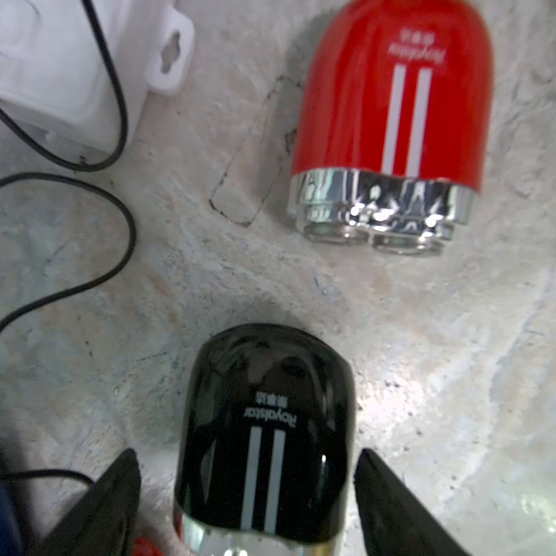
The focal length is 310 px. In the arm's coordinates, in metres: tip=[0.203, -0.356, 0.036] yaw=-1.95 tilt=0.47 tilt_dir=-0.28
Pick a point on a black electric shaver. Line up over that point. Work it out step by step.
Black electric shaver: at (265, 423)
Spot straight below the gripper: (247, 458)
Error right in the picture ≈ 0.006 m
Error up in the picture ≈ 0.015 m
Picture right, in the arm's axes = (cos(yaw), sin(yaw)) = (cos(-1.95), sin(-1.95)) = (-0.370, -0.929)
Picture up, in the arm's axes = (-sin(yaw), cos(yaw)) = (0.929, -0.370)
Move = error right × picture right + error up × picture up = 0.006 × (-0.370, -0.929) + 0.015 × (0.929, -0.370) = (0.012, -0.011) m
Goal = tip + move = (0.203, -0.356) + (0.012, -0.011) = (0.215, -0.367) m
Length of the move = √(0.012² + (-0.011)²) = 0.016 m
Lined up before moving (within 0.02 m)? 0.016 < 0.02, so yes
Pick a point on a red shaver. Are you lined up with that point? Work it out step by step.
Red shaver: at (390, 110)
Spot straight below the gripper: (247, 458)
Error right in the picture ≈ 0.042 m
Error up in the picture ≈ 0.095 m
Picture right, in the arm's axes = (cos(yaw), sin(yaw)) = (cos(-1.95), sin(-1.95)) = (-0.370, -0.929)
Picture up, in the arm's axes = (-sin(yaw), cos(yaw)) = (0.929, -0.370)
Move = error right × picture right + error up × picture up = 0.042 × (-0.370, -0.929) + 0.095 × (0.929, -0.370) = (0.073, -0.074) m
Goal = tip + move = (0.203, -0.356) + (0.073, -0.074) = (0.276, -0.430) m
Length of the move = √(0.073² + (-0.074)²) = 0.104 m
Lined up (within 0.02 m)? 0.104 ≥ 0.02, so no
